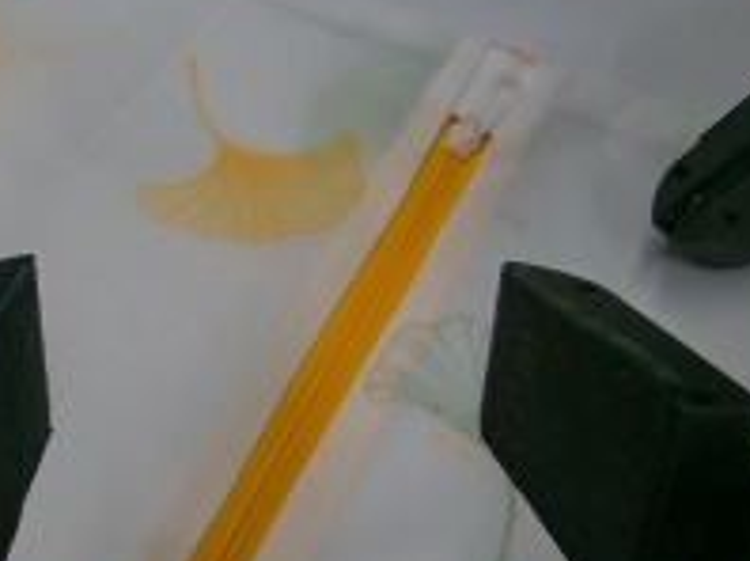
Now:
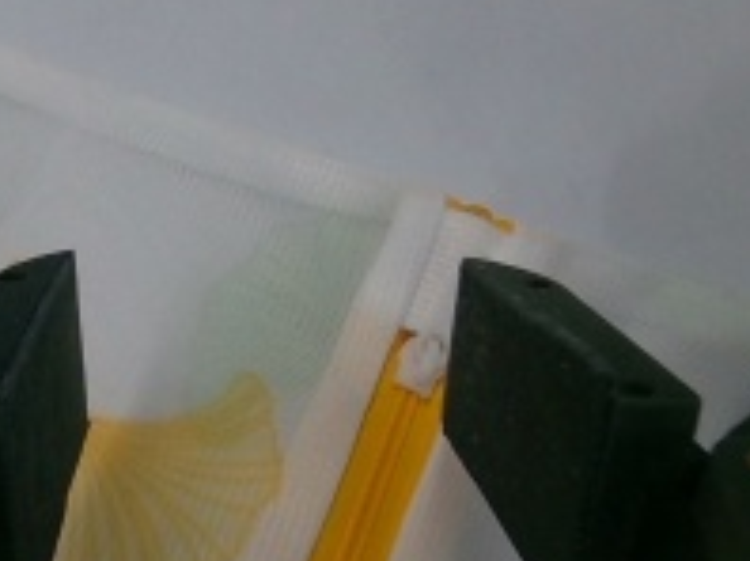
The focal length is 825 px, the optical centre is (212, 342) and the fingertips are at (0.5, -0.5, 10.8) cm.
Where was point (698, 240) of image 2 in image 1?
[670, 81]
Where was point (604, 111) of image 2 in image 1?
[616, 0]
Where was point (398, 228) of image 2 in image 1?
[452, 60]
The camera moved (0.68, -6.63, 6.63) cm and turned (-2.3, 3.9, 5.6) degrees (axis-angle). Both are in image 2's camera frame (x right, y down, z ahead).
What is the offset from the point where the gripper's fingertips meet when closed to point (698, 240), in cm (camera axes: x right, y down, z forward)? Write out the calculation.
Same point in image 1: (670, 81)
Lens distortion: small
With the camera's turn undone = (670, 81) rotated by (2.3, -3.9, -5.6) degrees = (577, 13)
Disparity in y = 13 − 240 = -227 px
Pixels from centre = 13 − 342 = -329 px
Depth = (focal length × move down − pixels from centre × move ahead) / disparity = (825 × (-6.63) − (-329) × 6.63) / (-227) = (-5469.75 − (-2181.27)) / (-227) = -3288.48 / (-227) = 14.5 cm
Right of the camera = (x − centre x) × depth / focal length = (698 − 212) × 14.5 / 825 = 8.5 cm
Down from the camera = (y − centre y) × depth / focal length = (240 − 342) × 14.5 / 825 = -1.8 cm
From the fingertips = (right, down, depth) − fingertips = (8.5, -1.8, 14.5) − (0.5, -0.5, 10.8) = (8.0, -1.3, 3.7) cm
Between the fingers? no
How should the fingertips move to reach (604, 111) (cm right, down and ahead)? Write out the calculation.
Same point in image 1: (616, 0)
Lens distortion: small
With the camera's turn undone = (616, 0) rotated by (2.3, -3.9, -5.6) degrees = (519, -64)
Disparity in y = -64 − 111 = -175 px
Pixels from centre = -64 − 342 = -406 px
Depth = (focal length × move down − pixels from centre × move ahead) / disparity = (825 × (-6.63) − (-406) × 6.63) / (-175) = (-5469.75 − (-2691.78)) / (-175) = -2777.97 / (-175) = 15.9 cm
Right of the camera = (x − centre x) × depth / focal length = (604 − 212) × 15.9 / 825 = 7.6 cm
Down from the camera = (y − centre y) × depth / focal length = (111 − 342) × 15.9 / 825 = -4.5 cm
From the fingertips = (right, down, depth) − fingertips = (7.6, -4.5, 15.9) − (0.5, -0.5, 10.8) = (7.1, -4.0, 5.1) cm
Between the fingers? no
